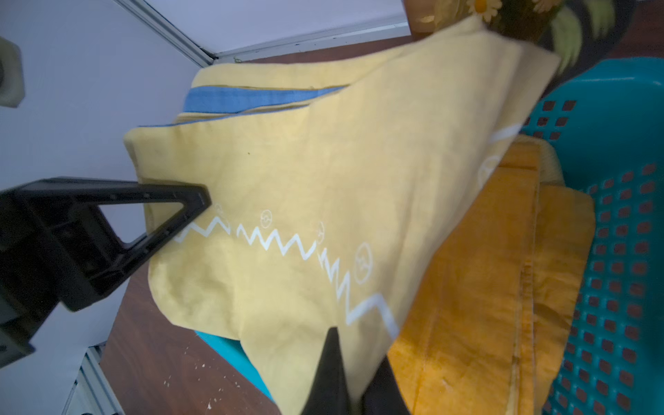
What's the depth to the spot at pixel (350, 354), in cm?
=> Measured from the camera, the spot at pixel (350, 354) is 7.0 cm away.
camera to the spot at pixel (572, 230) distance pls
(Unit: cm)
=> From where the picture was taken, the spot at pixel (572, 230) is about 16.1 cm away.
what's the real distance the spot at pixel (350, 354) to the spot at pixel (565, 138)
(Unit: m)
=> The spot at pixel (350, 354) and the spot at pixel (565, 138) sit about 0.207 m from each other.
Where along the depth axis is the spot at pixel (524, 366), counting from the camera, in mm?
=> Looking through the camera, the spot at pixel (524, 366) is about 137 mm away.
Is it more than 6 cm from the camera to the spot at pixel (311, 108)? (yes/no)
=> yes
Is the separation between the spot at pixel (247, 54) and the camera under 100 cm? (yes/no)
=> yes
